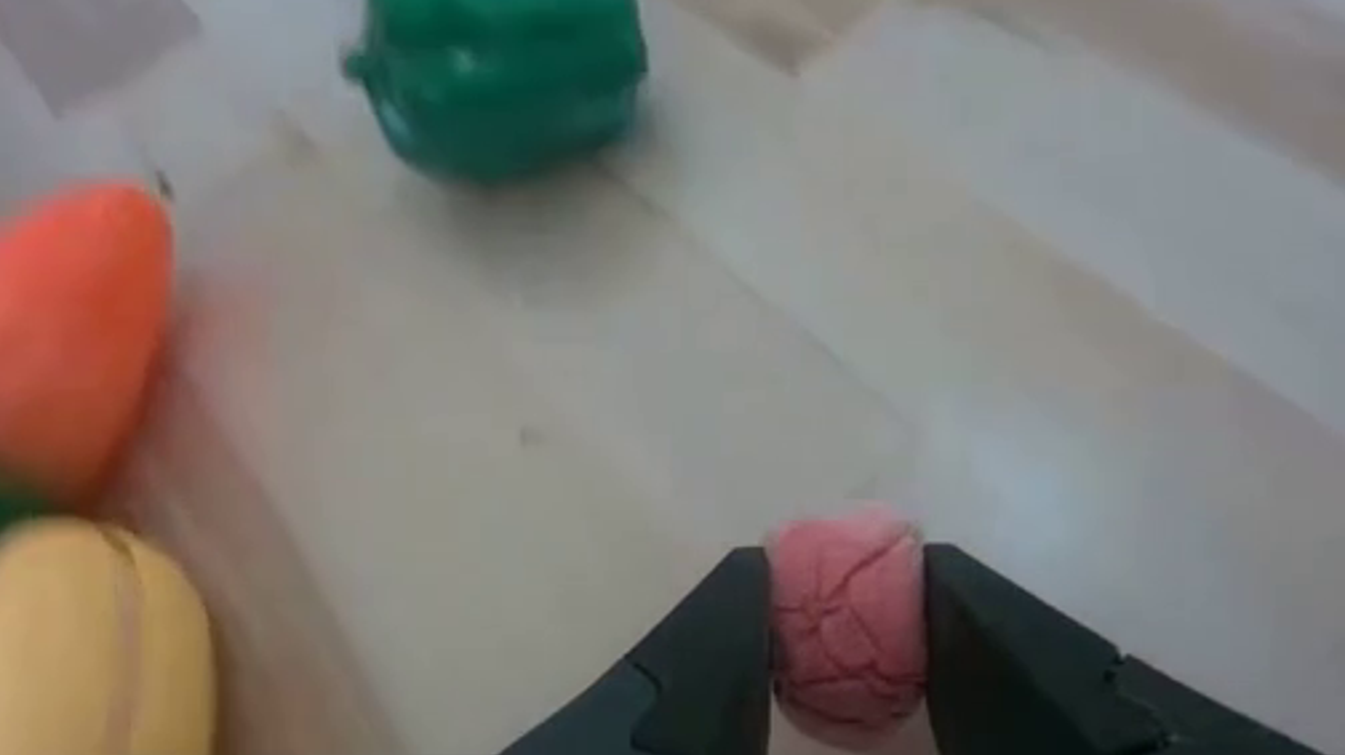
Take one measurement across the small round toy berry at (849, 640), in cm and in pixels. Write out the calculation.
Physical size ≈ 2.7 cm
Opposite edges: (843, 517), (855, 751)
Size in pixels = √((855 - 843)² + (751 - 517)²) = 234 px
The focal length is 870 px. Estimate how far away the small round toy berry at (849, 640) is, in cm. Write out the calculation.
Depth = focal length · physical size / size in pixels = 870 · 2.7 / 234 = 10.0 cm
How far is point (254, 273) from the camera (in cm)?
19.1
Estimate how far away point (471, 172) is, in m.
0.175
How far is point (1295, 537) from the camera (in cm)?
12.9
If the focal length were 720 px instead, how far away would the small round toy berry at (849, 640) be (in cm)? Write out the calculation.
Depth = focal length · physical size / size in pixels = 720 · 2.7 / 234 = 8.3 cm
